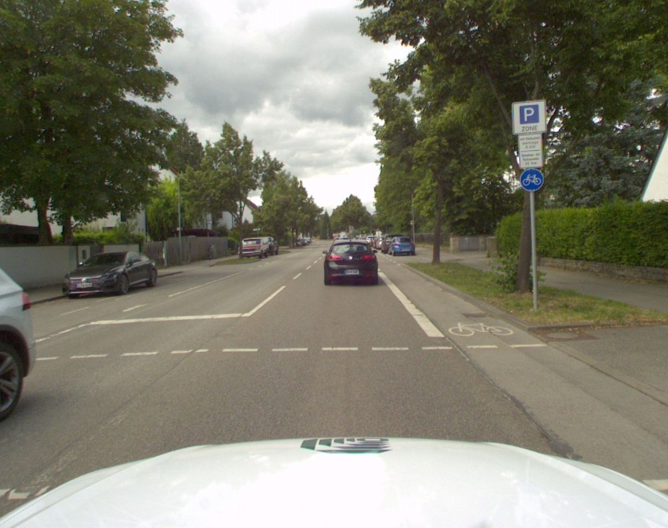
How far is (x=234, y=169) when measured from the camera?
41004 millimetres

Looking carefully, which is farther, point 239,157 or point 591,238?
point 239,157

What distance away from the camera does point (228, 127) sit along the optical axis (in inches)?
1589

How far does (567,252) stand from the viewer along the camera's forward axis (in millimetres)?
18528

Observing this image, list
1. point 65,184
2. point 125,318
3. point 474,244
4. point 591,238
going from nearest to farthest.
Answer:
point 125,318 < point 591,238 < point 65,184 < point 474,244

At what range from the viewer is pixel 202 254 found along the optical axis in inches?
1748

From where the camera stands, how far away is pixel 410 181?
198 feet

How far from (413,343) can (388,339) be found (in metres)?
0.46

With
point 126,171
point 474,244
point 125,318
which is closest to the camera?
point 125,318

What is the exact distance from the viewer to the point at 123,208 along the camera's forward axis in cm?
2527

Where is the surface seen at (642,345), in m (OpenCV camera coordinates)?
(3.93, 1.01, 6.88)

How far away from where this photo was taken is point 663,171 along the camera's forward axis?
25.8m

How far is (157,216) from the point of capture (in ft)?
162

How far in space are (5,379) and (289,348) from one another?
3469mm

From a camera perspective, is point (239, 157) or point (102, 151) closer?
point (102, 151)

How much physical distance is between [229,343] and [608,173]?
1101 inches

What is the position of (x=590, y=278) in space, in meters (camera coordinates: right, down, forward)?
(7.43, 0.40, 15.57)

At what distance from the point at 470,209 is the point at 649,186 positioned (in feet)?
45.2

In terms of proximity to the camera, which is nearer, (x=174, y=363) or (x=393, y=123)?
(x=174, y=363)

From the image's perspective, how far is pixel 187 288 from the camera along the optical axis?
18.5 metres

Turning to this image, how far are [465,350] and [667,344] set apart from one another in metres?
2.51

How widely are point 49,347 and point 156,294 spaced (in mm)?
11191

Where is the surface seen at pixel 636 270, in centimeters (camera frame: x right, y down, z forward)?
(804, 16, 1427)
